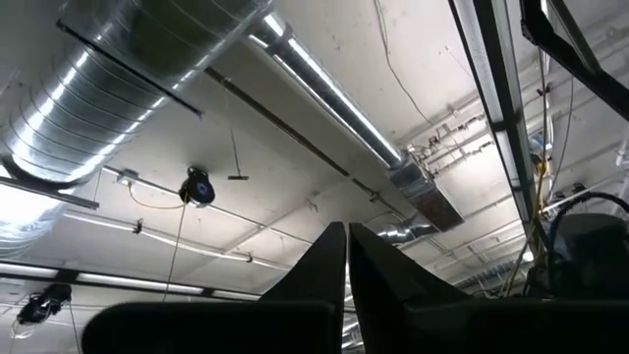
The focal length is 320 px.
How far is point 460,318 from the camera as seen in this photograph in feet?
0.12

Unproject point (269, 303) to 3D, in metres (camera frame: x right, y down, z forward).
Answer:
(-0.005, 0.014, 0.036)

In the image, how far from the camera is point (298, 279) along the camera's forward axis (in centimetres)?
6.5

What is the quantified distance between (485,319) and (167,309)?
0.116 ft

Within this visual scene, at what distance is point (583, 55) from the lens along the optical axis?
2.716 feet

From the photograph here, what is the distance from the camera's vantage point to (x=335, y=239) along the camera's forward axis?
0.09 metres

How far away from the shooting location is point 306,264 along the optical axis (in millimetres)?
73

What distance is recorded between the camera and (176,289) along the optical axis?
2.99 metres

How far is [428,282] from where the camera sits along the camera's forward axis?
6.7 centimetres

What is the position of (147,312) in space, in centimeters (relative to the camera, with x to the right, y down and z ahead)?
(-1.9, 1.5, 3.5)

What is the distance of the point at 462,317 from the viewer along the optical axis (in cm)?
3.8

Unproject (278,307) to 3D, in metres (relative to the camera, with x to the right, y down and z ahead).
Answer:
(-0.004, 0.014, 0.035)

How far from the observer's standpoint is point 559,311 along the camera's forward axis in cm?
3.5
